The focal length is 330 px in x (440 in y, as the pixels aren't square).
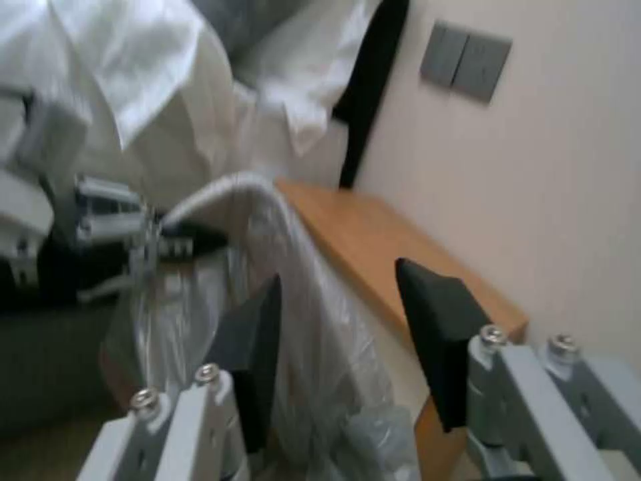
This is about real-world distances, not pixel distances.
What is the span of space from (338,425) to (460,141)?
589mm

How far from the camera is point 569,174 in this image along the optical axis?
0.545 metres

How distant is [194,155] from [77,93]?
0.470 feet

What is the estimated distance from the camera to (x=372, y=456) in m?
0.203

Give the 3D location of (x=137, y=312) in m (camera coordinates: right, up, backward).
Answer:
(-0.141, -0.039, -0.246)

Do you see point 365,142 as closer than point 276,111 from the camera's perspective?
No

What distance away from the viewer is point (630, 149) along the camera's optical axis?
49.0cm

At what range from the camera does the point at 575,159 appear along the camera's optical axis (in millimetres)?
539

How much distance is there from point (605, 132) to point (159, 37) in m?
0.660

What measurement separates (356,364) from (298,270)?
6.3 centimetres

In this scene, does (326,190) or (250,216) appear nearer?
(250,216)

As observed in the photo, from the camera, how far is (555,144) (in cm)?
55.8

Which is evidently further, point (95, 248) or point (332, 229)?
point (332, 229)

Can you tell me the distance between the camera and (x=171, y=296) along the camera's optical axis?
260 mm

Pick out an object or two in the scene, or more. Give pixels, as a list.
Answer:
- bag (314, 334)

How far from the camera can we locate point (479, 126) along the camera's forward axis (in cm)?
64.9

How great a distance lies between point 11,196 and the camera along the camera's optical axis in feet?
0.647

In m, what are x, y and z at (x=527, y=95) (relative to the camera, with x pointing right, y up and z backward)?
(0.381, 0.208, -0.588)
